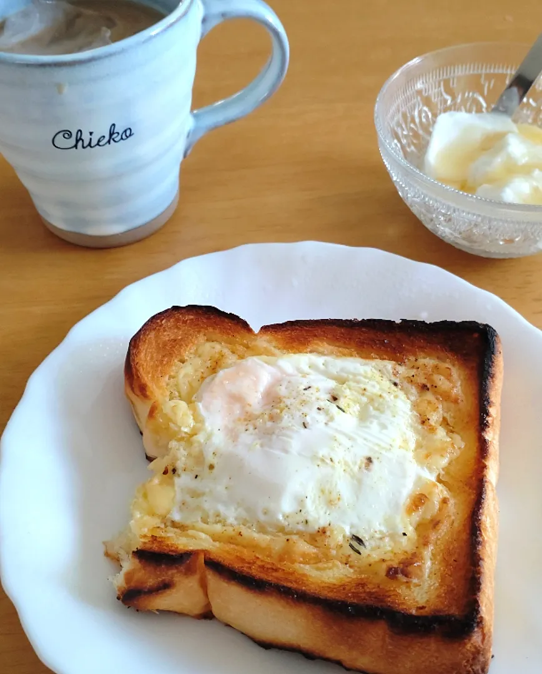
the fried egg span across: 3 inches
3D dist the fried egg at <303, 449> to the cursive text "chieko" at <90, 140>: 6 inches
